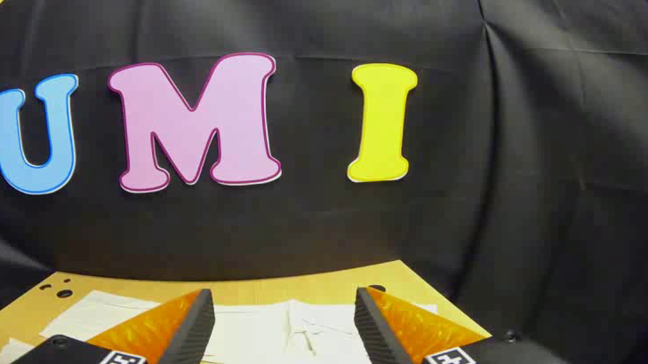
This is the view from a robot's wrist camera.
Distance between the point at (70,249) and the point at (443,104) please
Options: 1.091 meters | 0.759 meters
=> 1.091 meters
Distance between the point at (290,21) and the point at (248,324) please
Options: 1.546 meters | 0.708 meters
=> 0.708 meters
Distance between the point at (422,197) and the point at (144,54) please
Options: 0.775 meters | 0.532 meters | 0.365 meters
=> 0.775 meters
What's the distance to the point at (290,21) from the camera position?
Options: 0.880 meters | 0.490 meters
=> 0.490 meters
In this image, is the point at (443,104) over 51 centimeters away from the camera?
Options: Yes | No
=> Yes
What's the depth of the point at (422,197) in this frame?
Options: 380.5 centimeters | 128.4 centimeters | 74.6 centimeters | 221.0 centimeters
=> 74.6 centimeters
